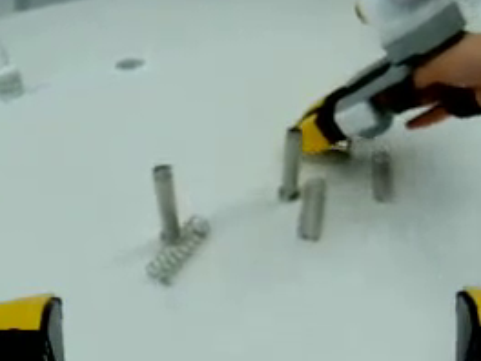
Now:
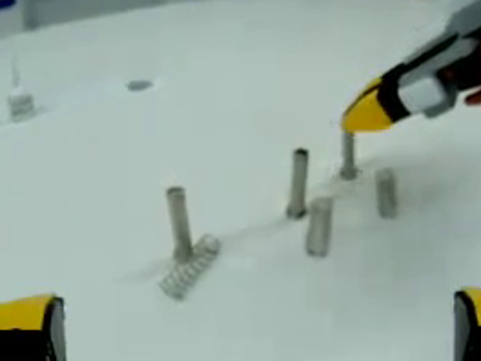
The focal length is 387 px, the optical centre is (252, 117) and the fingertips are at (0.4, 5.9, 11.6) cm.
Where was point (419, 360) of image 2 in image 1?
[417, 353]
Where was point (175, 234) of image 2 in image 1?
[162, 215]
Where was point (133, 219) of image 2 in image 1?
[120, 200]
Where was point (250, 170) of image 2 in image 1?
[241, 149]
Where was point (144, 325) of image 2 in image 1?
[134, 311]
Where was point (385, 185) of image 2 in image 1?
[380, 168]
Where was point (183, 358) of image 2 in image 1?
[171, 346]
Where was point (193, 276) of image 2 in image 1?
[181, 260]
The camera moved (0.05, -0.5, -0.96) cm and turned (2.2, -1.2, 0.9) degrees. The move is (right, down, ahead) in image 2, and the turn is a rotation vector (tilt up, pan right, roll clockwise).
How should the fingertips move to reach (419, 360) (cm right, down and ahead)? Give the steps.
In image 1: (417, 353)
Lens distortion: too large to triangulate
Estimated depth ≈ 17.7 cm
Right of the camera ≈ 9.7 cm
Down from the camera ≈ 14.1 cm
Offset = (right, down, depth) − fingertips = (9.7, 14.1, 17.7) − (0.4, 5.9, 11.6) = (9.3, 8.2, 6.1) cm
Between the fingers? no
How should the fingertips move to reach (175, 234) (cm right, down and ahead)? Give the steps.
In image 1: (162, 215)
Lens distortion: small
Corrected for the turn = (162, 215) rotated by (-2.2, 1.2, -0.9) degrees = (171, 232)
Shift in x = 171 − 175 = -4 px, too small to triangulate
Estimated depth ≈ 24.4 cm
Right of the camera ≈ -5.1 cm
Down from the camera ≈ 7.7 cm
Offset = (right, down, depth) − fingertips = (-5.1, 7.7, 24.4) − (0.4, 5.9, 11.6) = (-5.5, 1.8, 12.8) cm
Between the fingers? no
